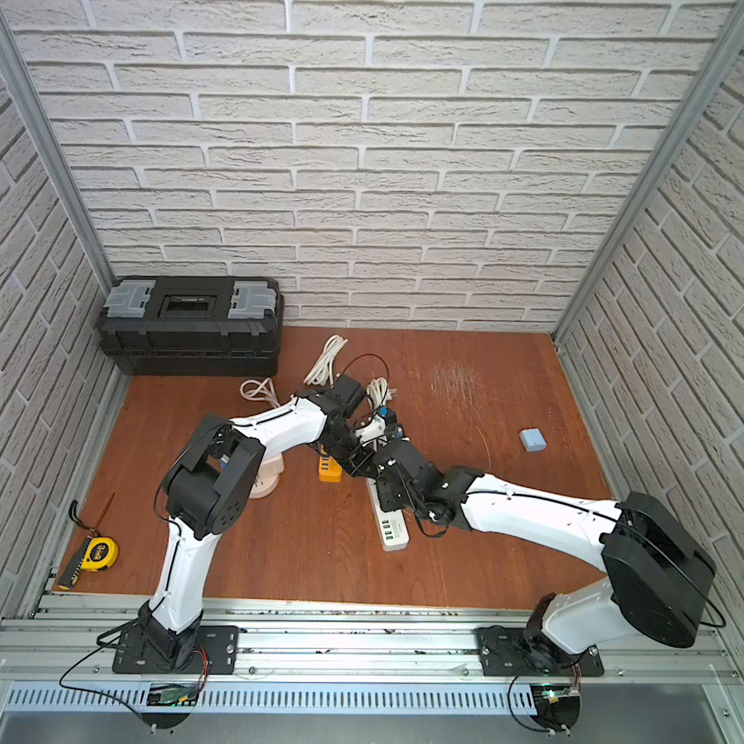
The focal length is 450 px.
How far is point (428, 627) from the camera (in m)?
0.791
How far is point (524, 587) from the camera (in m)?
0.831
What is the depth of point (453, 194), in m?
0.968
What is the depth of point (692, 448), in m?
0.819
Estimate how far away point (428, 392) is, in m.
1.115
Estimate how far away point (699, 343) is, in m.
0.804
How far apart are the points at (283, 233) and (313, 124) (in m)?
0.250
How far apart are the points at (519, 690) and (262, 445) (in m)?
0.599
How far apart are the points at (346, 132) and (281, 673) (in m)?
0.978
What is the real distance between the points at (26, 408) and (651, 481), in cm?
123.7
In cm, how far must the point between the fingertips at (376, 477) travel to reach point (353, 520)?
9.7
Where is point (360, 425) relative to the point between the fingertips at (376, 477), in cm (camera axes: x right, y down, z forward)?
-3.8, -11.5, -6.8
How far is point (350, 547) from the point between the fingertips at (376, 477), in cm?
14.6
